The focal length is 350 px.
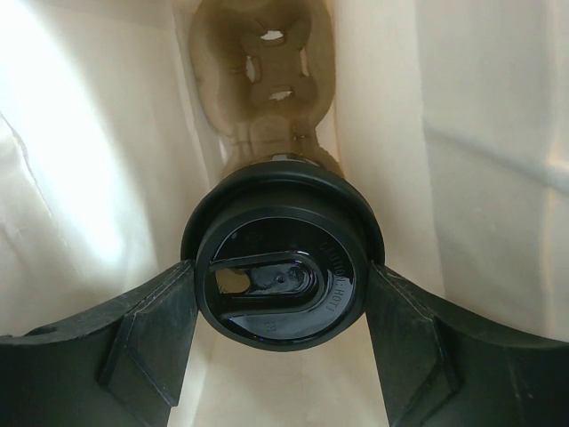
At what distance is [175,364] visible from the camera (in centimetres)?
11.6

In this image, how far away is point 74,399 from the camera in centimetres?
6.2

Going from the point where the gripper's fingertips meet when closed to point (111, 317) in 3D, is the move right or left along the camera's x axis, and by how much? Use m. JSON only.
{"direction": "left", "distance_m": 0.039}

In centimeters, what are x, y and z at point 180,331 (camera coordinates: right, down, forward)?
(-3.6, 4.1, 12.1)

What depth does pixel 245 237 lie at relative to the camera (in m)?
0.13

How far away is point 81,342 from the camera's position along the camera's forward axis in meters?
0.07

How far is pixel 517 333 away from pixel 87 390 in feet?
0.29

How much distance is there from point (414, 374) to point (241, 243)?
7.2 cm

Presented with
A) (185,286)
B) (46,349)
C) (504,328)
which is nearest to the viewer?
(46,349)

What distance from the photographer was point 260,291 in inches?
5.63

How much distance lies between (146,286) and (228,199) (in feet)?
0.15

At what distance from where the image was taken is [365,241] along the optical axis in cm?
14.2

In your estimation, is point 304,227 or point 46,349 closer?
point 46,349

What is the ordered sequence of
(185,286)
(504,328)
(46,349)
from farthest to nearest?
1. (185,286)
2. (504,328)
3. (46,349)

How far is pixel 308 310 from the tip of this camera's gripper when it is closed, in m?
0.03

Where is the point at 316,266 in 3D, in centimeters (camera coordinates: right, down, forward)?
(1.3, 2.0, 13.3)

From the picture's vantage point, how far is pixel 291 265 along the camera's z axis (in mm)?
136

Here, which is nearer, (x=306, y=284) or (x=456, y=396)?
(x=456, y=396)

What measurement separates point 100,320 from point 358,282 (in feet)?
0.29

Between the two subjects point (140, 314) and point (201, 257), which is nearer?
point (140, 314)

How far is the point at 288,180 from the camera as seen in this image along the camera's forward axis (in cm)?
13.7

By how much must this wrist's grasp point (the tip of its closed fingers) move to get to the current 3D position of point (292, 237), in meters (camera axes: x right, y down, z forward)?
(0.006, -0.009, -0.017)

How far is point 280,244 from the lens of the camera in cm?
13.3

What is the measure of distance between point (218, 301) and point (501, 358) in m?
0.11

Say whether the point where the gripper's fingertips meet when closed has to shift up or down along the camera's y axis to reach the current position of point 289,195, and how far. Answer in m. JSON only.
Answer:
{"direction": "up", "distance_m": 0.025}

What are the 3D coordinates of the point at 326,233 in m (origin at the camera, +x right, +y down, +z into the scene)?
(0.016, 0.008, 0.130)
